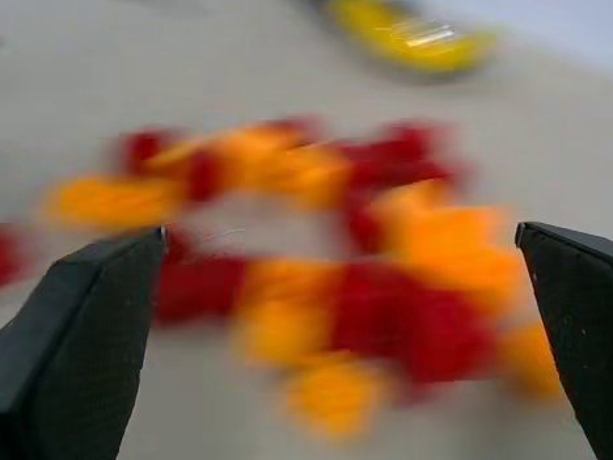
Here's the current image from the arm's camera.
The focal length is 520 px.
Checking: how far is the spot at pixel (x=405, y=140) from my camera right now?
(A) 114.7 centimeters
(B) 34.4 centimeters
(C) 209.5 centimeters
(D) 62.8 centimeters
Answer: B
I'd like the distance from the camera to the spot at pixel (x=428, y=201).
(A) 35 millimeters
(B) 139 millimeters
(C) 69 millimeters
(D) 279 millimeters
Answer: D
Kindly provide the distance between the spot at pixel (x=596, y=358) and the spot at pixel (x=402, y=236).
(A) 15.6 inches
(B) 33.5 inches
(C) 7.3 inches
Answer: C
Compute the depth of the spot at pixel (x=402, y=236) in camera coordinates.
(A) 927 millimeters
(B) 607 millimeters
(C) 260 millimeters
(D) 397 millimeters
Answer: C
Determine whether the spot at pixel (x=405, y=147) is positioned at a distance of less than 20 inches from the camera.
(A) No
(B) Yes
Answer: B
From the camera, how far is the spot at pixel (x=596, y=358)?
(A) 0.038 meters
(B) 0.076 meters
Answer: B
